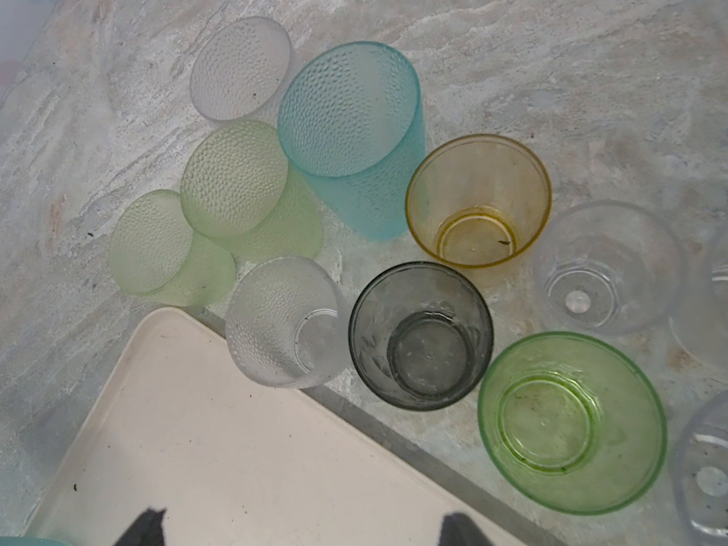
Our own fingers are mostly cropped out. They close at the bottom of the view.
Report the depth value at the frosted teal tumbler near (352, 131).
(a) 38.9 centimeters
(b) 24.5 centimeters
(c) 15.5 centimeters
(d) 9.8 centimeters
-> (b) 24.5 centimeters
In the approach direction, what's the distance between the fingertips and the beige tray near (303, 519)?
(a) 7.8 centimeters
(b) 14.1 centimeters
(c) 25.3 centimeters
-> (b) 14.1 centimeters
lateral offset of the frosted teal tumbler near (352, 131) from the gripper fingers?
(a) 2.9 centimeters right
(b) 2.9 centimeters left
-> (a) 2.9 centimeters right
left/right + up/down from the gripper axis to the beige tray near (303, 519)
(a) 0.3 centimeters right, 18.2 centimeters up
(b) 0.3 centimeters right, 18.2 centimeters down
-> (b) 0.3 centimeters right, 18.2 centimeters down
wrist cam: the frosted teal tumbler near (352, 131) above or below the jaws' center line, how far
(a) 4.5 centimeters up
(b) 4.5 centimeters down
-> (a) 4.5 centimeters up
